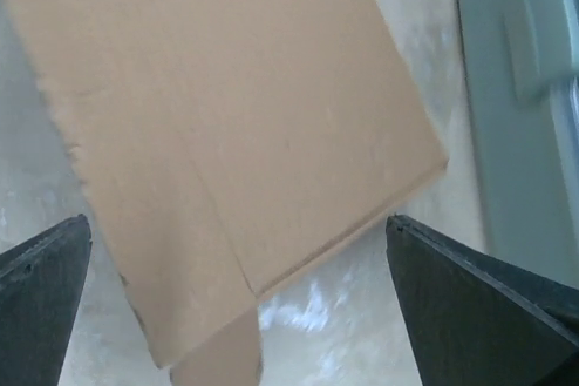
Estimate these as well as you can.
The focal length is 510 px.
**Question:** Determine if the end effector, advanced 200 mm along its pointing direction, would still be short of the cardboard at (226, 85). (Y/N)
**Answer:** N

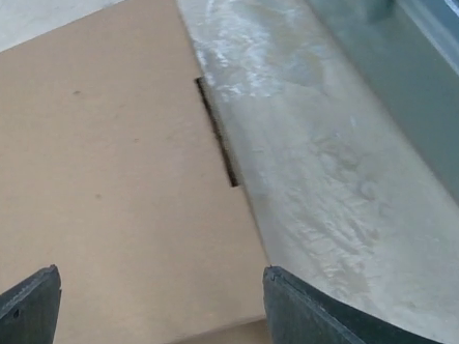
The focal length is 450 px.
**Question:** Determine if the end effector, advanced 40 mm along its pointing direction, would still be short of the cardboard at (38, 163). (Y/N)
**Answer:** Y

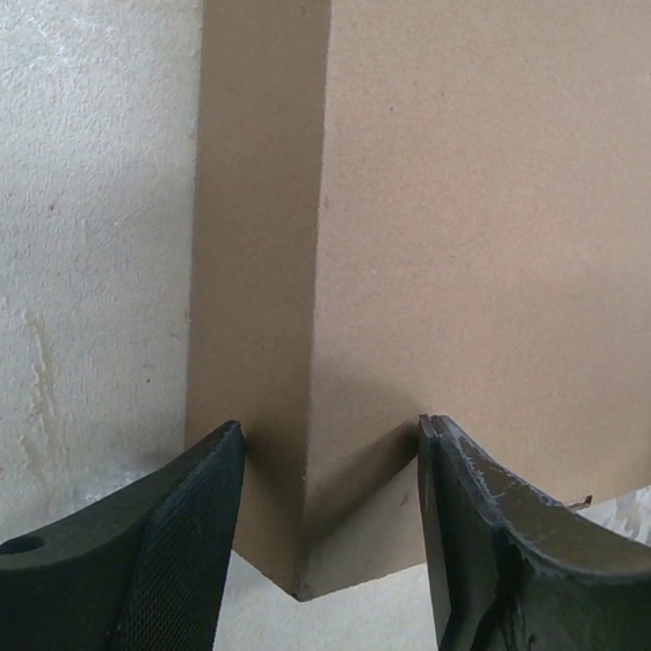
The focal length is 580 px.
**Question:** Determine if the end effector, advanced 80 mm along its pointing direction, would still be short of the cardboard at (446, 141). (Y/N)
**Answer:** N

